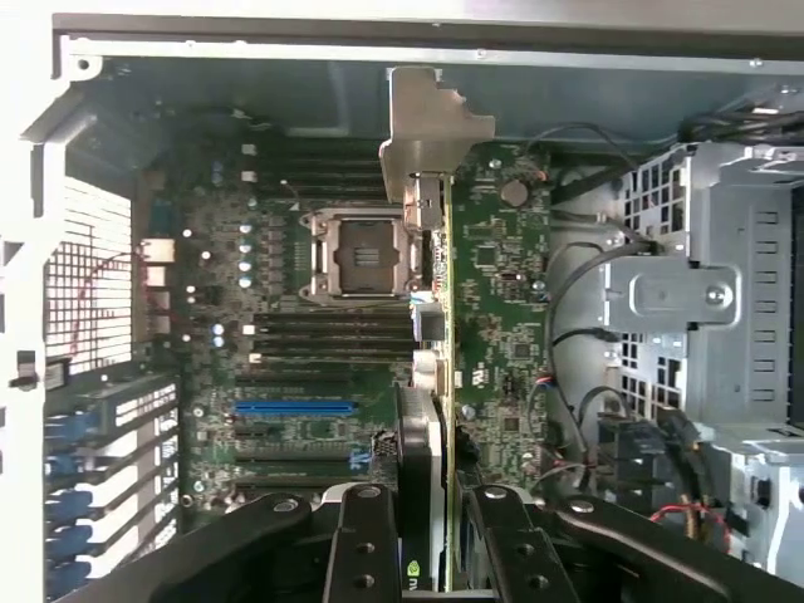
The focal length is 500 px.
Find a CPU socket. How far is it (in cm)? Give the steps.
Pixel: (367, 258)
Opposite edges: (312, 256), (421, 256)
Size in the image = 421 - 312 = 109 px
Actual size ≈ 8.4 cm
Depth = focal length * actual size / size in the image = 500 * 8.4 / 109 = 38.5 cm
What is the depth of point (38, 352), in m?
0.231
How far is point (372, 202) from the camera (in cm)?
38.3
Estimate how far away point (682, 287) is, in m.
0.310
